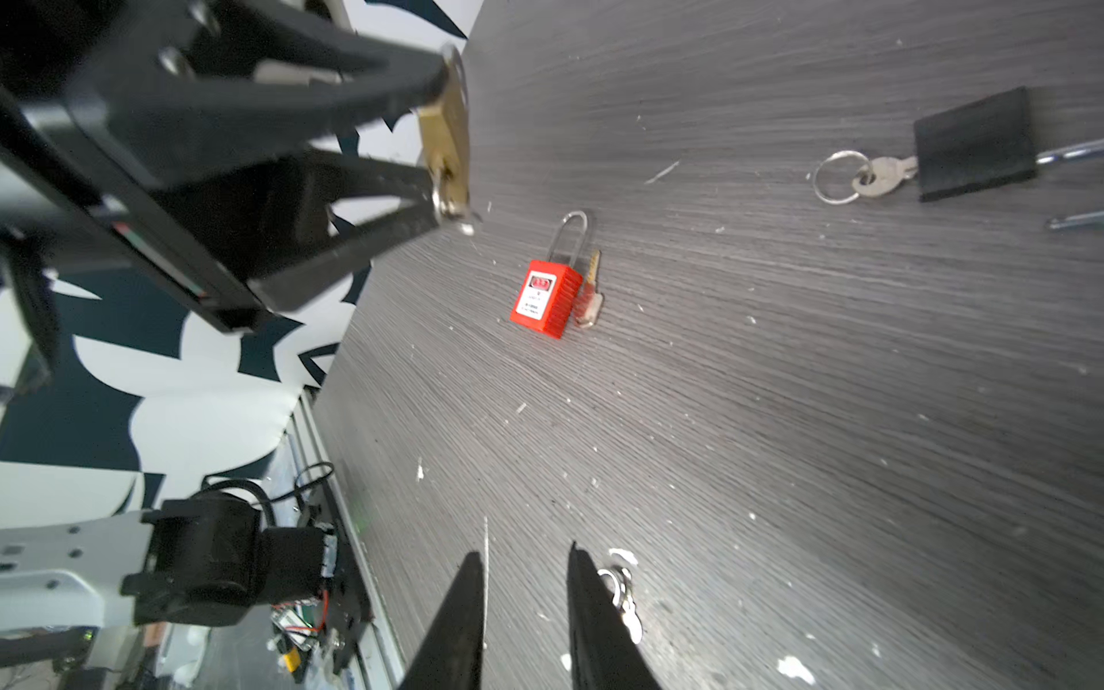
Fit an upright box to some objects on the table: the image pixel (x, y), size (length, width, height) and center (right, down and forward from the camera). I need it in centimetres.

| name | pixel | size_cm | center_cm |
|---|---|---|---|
| red padlock | [544, 303] | [8.0, 3.5, 2.1] | [0.5, -4.6, 27.7] |

